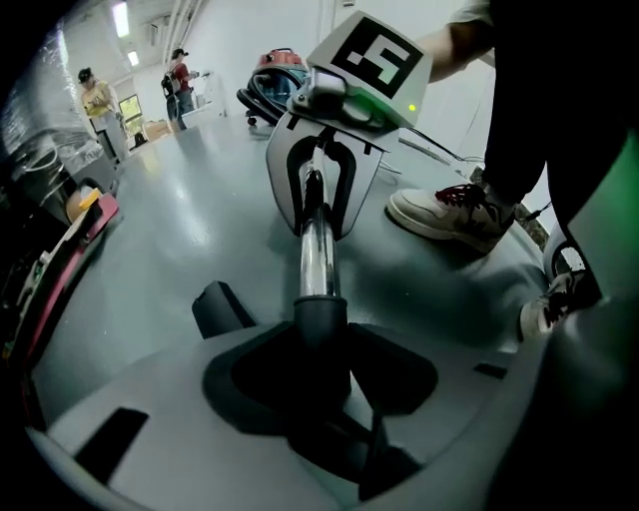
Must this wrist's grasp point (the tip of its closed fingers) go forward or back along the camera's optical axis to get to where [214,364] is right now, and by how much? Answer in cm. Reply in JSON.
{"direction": "back", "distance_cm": 7.2}

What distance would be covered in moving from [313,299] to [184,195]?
39.0 cm

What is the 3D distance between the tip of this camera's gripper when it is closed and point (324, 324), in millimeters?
22

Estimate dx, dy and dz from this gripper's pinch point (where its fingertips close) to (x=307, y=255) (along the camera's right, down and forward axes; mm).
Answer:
(-18, -52, 2)

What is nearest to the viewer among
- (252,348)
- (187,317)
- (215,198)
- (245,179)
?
(252,348)

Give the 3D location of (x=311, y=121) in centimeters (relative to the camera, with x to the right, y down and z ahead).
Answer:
(-0.8, -11.7, 10.8)

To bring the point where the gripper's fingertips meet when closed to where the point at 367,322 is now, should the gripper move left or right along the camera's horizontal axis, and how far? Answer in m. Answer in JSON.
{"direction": "right", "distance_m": 0.045}

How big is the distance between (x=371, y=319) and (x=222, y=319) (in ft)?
0.497

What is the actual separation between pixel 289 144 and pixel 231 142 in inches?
25.31

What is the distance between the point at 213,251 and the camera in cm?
18.9

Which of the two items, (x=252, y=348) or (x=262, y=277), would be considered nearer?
(x=252, y=348)

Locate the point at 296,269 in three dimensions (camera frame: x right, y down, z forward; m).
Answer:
(-0.030, 0.021, 0.186)

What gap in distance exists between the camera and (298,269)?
0.610ft

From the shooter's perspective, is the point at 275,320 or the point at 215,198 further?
the point at 215,198

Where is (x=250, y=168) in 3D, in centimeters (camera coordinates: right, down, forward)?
(-18.5, -22.5, 34.6)

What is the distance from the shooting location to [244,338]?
6.2 centimetres

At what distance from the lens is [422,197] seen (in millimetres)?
235

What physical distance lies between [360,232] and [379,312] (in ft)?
0.429

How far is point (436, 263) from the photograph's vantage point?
0.710 feet

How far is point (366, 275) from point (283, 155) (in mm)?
167

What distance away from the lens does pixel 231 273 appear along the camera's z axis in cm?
17.2

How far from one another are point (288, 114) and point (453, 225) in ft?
1.002

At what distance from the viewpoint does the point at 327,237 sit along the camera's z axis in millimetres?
118

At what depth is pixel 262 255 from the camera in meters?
0.194

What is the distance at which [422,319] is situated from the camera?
0.160m

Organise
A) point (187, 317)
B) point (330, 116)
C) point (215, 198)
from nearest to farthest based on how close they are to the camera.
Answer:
point (330, 116)
point (187, 317)
point (215, 198)

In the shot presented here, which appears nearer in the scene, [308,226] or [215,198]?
[308,226]
